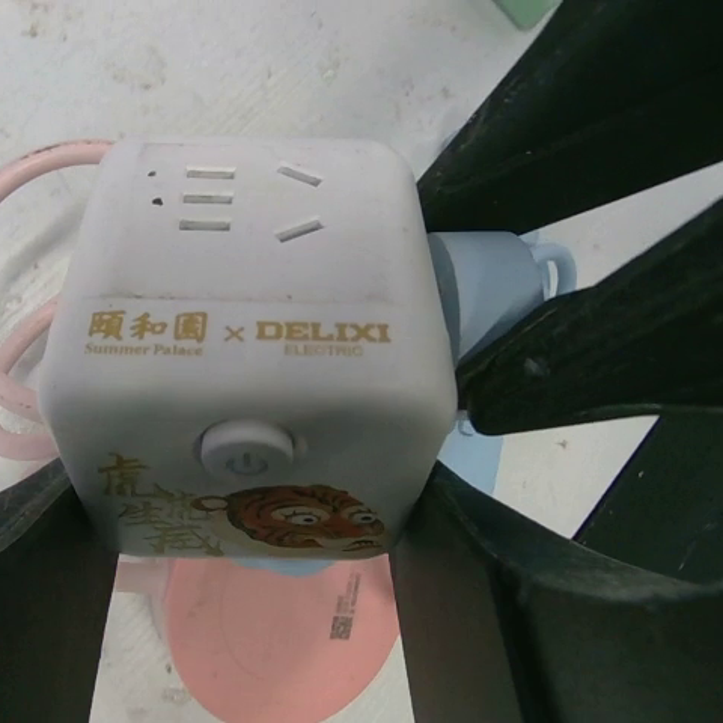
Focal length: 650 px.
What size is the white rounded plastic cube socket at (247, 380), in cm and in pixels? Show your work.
True size ≈ 7.2 cm
Opposite edges: (247, 139), (247, 556)
Size in pixels = 556 - 139 = 417 px
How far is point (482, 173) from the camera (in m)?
0.12
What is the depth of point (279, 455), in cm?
8.6
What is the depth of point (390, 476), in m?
0.10
